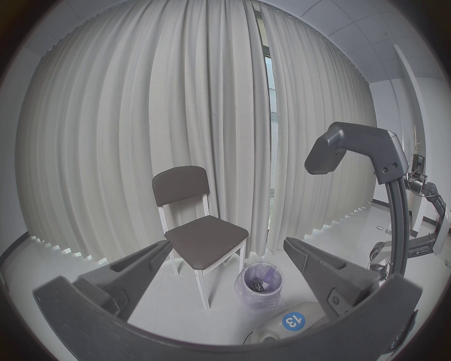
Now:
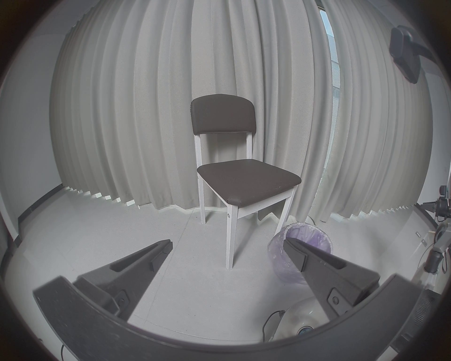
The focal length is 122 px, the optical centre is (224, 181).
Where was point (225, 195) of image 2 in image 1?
[190, 262]
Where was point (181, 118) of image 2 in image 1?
[144, 187]
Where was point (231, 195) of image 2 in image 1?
[194, 262]
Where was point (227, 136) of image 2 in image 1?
[185, 198]
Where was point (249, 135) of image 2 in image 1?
[204, 195]
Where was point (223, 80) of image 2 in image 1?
[178, 151]
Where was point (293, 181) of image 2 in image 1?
[243, 235]
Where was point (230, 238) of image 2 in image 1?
[201, 288]
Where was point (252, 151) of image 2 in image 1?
[208, 208]
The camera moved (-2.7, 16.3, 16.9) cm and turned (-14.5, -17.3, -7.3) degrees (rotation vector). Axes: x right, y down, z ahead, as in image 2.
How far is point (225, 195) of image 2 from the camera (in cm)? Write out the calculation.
In image 1: (190, 262)
Lens distortion: too large to triangulate
Estimated depth ~ 36.8 cm
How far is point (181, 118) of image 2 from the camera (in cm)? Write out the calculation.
In image 1: (144, 187)
Lens distortion: too large to triangulate
Estimated depth ~ 66.0 cm
